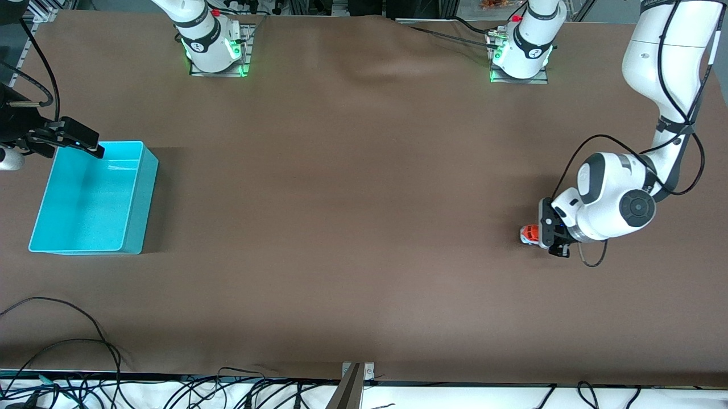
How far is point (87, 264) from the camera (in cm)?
105.0
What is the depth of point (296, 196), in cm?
111.3
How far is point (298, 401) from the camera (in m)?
0.920
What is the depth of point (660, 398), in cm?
95.1
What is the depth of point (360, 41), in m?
1.282
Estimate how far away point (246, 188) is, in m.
1.121
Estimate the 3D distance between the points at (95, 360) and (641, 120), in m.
1.756
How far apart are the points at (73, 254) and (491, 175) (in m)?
1.245
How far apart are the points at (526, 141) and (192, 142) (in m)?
1.055
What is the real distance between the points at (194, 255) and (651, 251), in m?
1.309
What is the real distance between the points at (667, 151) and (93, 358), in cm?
142.4
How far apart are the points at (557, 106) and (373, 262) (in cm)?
79.1
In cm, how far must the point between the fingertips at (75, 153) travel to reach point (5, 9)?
28.8
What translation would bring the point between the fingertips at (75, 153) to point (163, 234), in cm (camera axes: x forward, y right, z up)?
42.1, -7.3, -17.8
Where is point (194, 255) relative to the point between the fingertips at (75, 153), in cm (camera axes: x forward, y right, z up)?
40.0, 2.7, -23.8
